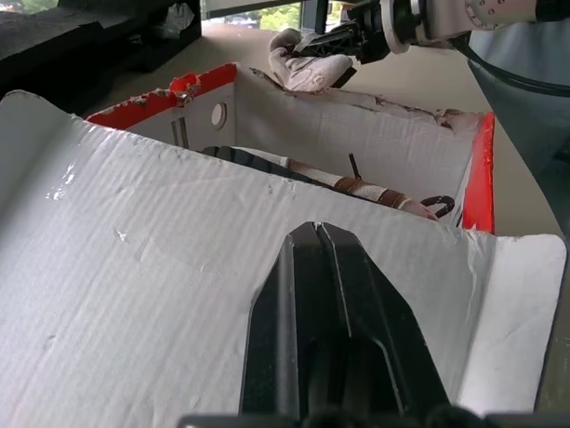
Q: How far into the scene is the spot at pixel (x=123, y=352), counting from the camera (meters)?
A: 0.116 meters or so.
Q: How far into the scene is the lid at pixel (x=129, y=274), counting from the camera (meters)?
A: 0.129 meters or so.
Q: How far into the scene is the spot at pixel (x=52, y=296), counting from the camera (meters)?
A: 0.133 meters or so.
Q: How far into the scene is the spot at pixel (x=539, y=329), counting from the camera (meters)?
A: 0.091 meters or so.
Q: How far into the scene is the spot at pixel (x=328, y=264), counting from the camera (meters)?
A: 0.072 meters or so.
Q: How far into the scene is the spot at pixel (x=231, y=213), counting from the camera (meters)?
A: 0.137 meters or so.
